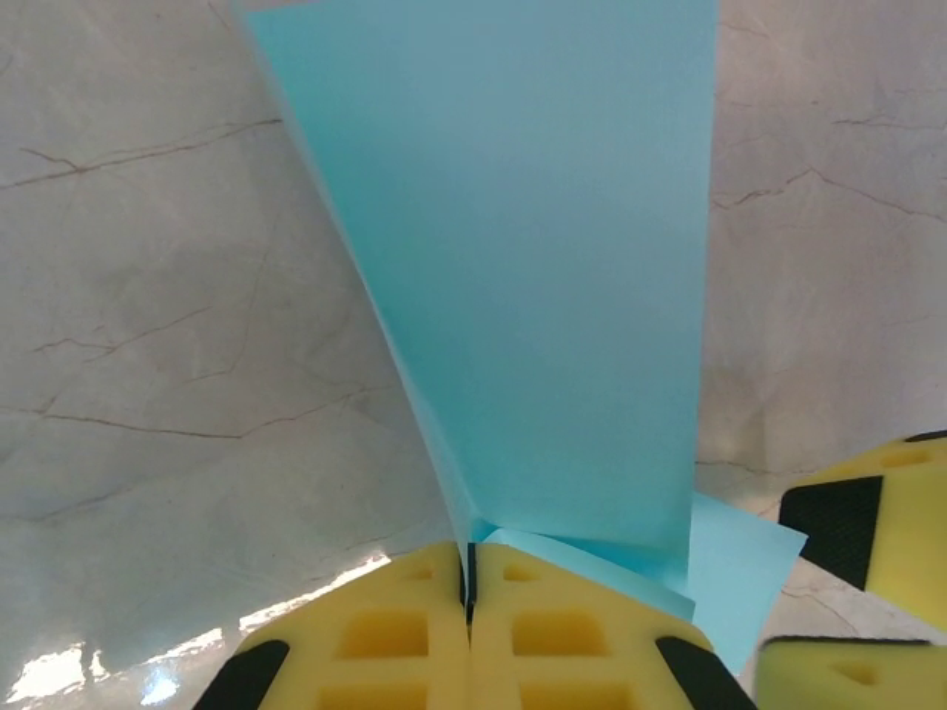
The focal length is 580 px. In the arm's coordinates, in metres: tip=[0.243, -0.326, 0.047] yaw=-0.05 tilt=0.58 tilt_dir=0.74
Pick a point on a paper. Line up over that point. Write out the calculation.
Paper: at (508, 151)
Spot straight below the gripper: (408, 521)
Error right in the picture ≈ 0.021 m
Error up in the picture ≈ 0.075 m
Picture right, in the arm's axes = (cos(yaw), sin(yaw)) = (cos(-0.05), sin(-0.05)) = (0.999, -0.050)
Picture up, in the arm's axes = (-sin(yaw), cos(yaw)) = (0.050, 0.999)
Move = error right · picture right + error up · picture up = 0.021 · (0.999, -0.050) + 0.075 · (0.050, 0.999) = (0.025, 0.074) m
New position = tip + move = (0.243, -0.326) + (0.025, 0.074) = (0.268, -0.252) m
Length of the move = √(0.025² + 0.074²) = 0.078 m
Lined up before the move (within 0.02 m)? 0.078 ≥ 0.02, so no
